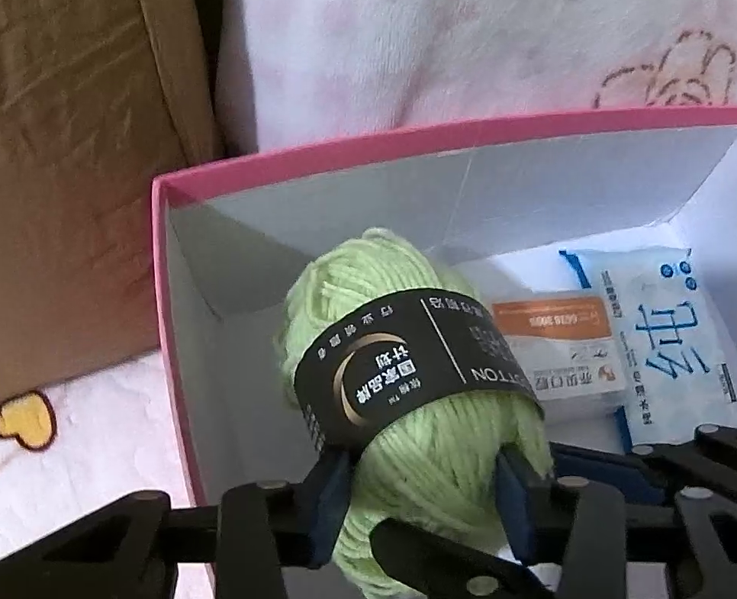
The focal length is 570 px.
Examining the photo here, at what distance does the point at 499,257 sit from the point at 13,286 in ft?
0.775

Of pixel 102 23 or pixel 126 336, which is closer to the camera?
pixel 102 23

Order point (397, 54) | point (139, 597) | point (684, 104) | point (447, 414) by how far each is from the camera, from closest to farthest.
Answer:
point (139, 597) < point (447, 414) < point (397, 54) < point (684, 104)

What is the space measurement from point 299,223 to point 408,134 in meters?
0.058

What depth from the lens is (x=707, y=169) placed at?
0.274 m

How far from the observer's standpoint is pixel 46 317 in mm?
210

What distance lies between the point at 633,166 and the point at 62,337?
0.279 metres

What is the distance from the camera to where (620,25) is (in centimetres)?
20.0

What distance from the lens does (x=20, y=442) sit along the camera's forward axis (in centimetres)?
23.8

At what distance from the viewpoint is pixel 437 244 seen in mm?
274

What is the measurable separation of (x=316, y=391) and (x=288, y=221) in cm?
9.9

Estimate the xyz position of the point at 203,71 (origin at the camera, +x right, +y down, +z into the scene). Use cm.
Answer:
(-6.6, -9.0, 20.6)

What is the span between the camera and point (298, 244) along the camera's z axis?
0.239 m

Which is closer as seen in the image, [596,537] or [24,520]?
[596,537]

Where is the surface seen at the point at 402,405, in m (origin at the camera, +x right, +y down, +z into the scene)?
(0.008, 0.024, 0.129)

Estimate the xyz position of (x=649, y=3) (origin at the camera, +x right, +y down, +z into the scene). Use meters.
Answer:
(0.113, -0.126, 0.193)

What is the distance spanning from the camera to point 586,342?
9.68 inches

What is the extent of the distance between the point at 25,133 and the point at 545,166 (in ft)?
0.674

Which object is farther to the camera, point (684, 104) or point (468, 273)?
point (468, 273)

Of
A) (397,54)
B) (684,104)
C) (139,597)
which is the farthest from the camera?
(684,104)

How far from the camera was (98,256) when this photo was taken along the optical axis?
0.199 metres

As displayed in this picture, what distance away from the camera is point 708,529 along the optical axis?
2.79 inches

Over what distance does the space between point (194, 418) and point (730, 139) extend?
0.940ft
